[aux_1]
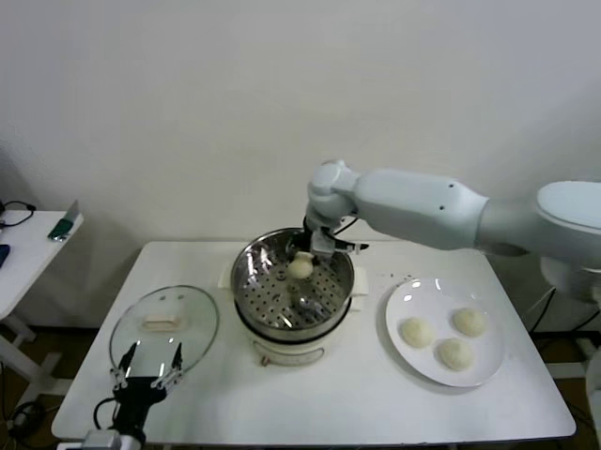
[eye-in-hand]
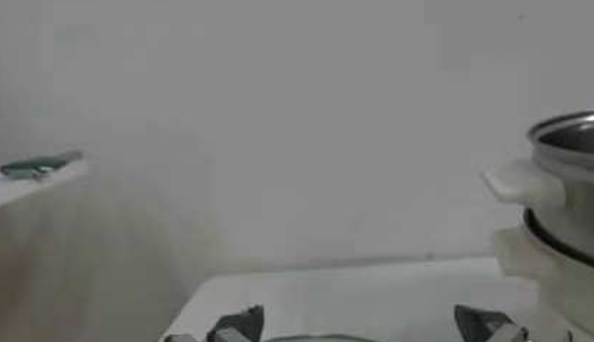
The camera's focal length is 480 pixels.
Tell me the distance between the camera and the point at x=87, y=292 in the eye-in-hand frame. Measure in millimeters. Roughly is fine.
792 millimetres
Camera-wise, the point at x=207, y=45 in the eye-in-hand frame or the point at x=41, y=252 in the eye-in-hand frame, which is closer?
The point at x=207, y=45 in the eye-in-hand frame
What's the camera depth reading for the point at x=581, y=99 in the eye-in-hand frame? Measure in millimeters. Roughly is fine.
611 millimetres
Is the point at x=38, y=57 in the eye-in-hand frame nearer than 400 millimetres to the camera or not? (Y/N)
N
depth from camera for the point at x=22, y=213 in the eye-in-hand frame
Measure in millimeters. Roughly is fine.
777 millimetres
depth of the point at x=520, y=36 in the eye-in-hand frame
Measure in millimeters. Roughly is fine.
607 millimetres
